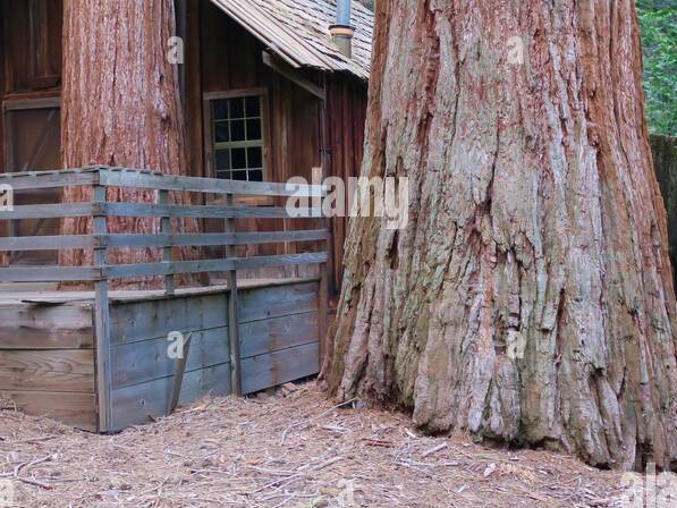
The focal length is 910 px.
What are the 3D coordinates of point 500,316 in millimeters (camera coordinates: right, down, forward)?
(726, 282, 4064)

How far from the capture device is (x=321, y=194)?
864 centimetres

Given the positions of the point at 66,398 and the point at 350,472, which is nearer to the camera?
the point at 350,472

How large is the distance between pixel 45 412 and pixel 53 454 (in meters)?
1.11

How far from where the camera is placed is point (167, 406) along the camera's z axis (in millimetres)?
6053

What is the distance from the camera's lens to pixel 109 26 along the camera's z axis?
8.13 metres

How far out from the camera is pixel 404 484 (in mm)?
3598

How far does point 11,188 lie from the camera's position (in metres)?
5.63

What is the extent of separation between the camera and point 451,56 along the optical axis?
14.1 ft

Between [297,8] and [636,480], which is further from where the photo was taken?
[297,8]

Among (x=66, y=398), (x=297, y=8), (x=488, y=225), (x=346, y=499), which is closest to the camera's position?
(x=346, y=499)

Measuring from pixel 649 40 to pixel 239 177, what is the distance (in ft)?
39.8

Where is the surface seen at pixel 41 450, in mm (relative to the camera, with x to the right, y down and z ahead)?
(-1497, 992, 4603)

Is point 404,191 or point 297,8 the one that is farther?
point 297,8

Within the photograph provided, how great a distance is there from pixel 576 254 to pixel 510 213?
1.12ft

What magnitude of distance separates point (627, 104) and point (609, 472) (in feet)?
5.61

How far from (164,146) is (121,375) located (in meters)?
3.11

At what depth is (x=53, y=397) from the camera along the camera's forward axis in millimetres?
5578

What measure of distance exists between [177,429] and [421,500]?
2.15m

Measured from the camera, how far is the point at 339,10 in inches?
451

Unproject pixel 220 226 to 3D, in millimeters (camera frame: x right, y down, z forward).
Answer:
(-1620, -382, 12523)

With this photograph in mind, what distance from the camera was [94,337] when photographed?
18.2 ft

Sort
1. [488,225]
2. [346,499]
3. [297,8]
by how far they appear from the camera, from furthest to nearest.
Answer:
1. [297,8]
2. [488,225]
3. [346,499]
